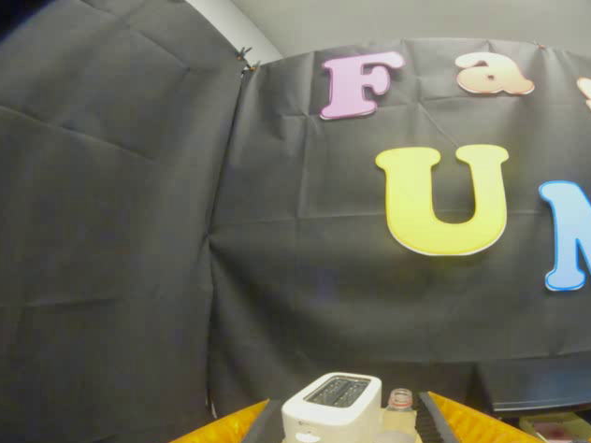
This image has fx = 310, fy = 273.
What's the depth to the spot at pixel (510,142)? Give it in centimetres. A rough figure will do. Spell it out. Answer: Sixty-four centimetres.
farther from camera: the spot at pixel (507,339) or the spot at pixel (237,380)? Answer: The spot at pixel (237,380).
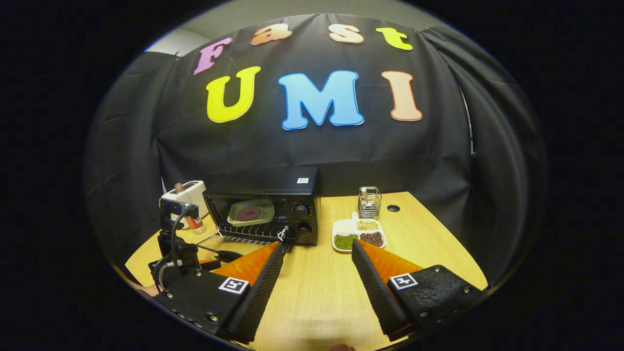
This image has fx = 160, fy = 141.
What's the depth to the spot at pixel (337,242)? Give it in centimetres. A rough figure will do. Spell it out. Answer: Forty-one centimetres.
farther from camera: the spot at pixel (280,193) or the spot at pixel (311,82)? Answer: The spot at pixel (311,82).
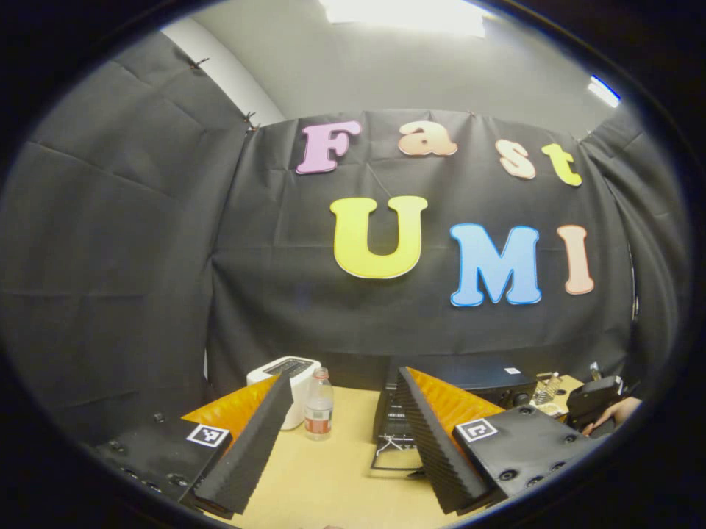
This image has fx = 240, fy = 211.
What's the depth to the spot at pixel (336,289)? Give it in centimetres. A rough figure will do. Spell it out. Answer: Seventy-nine centimetres.
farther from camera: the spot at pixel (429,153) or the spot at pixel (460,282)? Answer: The spot at pixel (429,153).
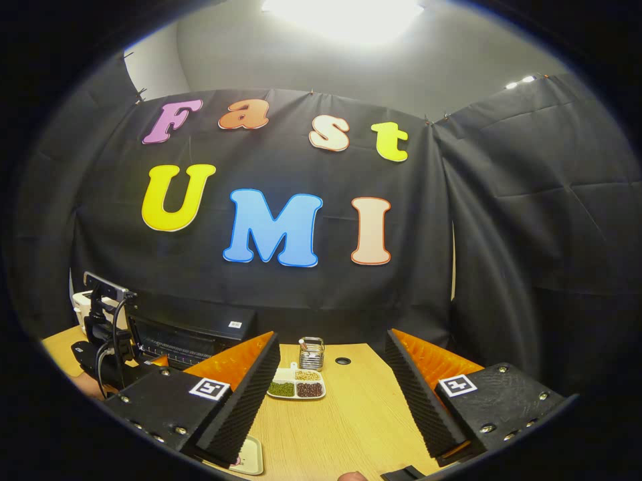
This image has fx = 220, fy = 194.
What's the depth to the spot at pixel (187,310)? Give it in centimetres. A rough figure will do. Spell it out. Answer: Fifty centimetres.
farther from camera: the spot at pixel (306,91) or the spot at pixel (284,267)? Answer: The spot at pixel (306,91).
